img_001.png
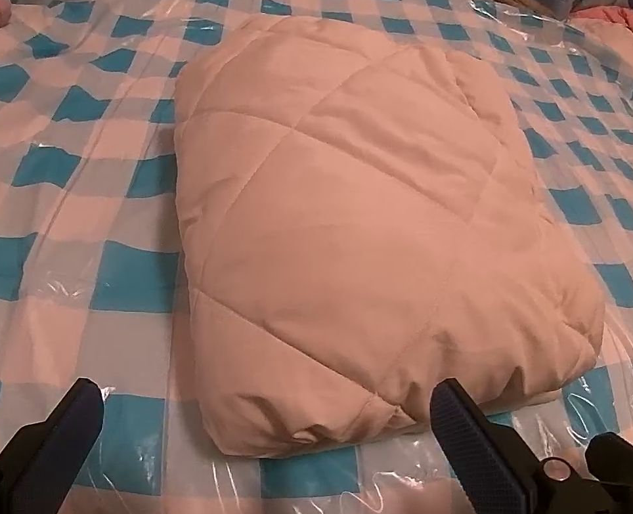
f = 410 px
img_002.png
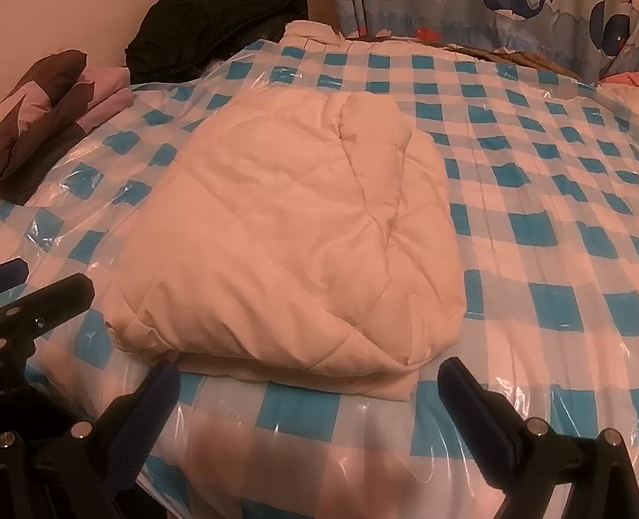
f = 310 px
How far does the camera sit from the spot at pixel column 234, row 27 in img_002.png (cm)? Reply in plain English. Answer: About 69.1cm.
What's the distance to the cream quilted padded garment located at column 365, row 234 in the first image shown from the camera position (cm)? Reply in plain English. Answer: It's about 17.1cm away.
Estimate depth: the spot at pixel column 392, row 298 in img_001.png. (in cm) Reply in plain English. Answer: Close to 15.9cm.
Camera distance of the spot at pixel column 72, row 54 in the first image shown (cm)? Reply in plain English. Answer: The camera is 41.5cm from the spot at pixel column 72, row 54 in the first image shown.
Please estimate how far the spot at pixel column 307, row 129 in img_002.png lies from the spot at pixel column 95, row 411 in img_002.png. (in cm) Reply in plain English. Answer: Estimated: 31.9cm.
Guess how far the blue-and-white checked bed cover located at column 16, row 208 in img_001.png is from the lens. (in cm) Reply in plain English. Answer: Roughly 26.9cm from the viewpoint.
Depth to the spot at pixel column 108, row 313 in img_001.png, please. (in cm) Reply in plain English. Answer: 24.1cm, roughly.
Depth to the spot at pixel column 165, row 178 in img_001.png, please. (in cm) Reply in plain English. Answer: I'd estimate 34.2cm.
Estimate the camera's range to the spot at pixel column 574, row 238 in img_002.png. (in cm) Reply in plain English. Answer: I'd say 27.7cm.
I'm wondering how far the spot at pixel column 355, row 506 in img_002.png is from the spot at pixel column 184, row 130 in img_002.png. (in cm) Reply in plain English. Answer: 64.1cm or so.
